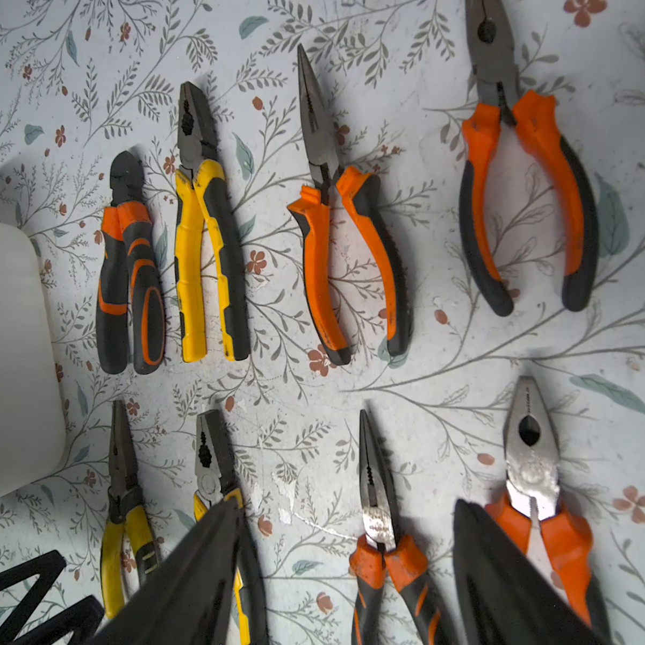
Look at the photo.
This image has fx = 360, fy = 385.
From the fingertips, the distance to the orange long-nosed pliers near (x=379, y=537) comes to 121 mm.
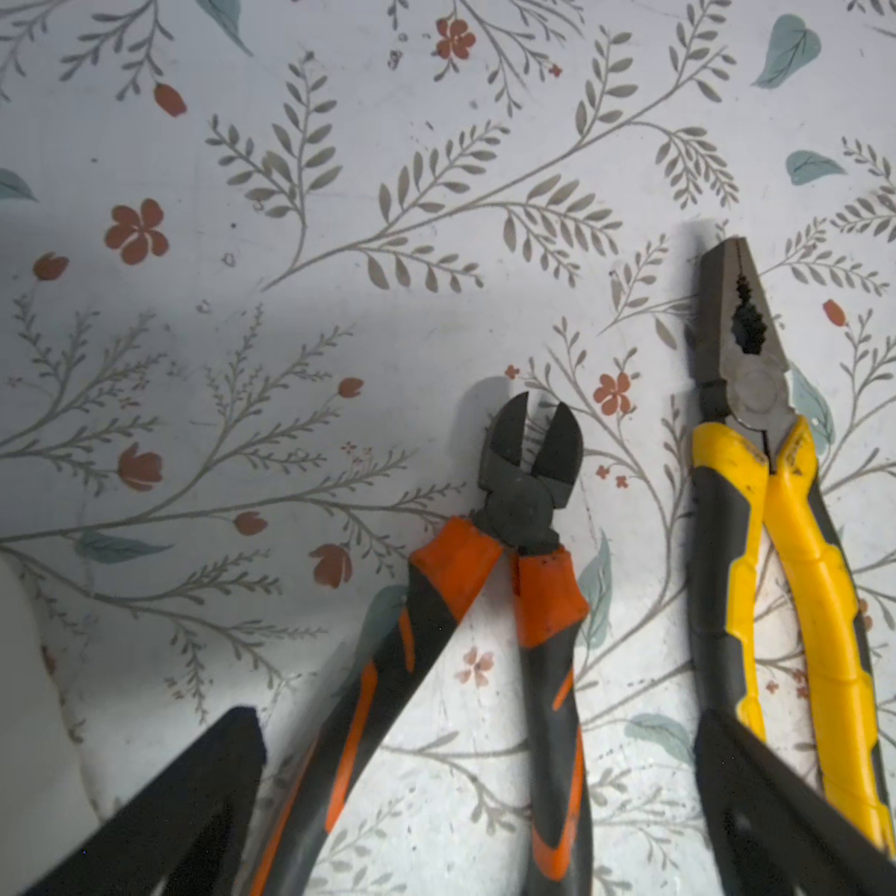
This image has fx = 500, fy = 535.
From the fingertips, the distance to the orange-and-black diagonal cutter near (x=523, y=497) comes to 57 mm.
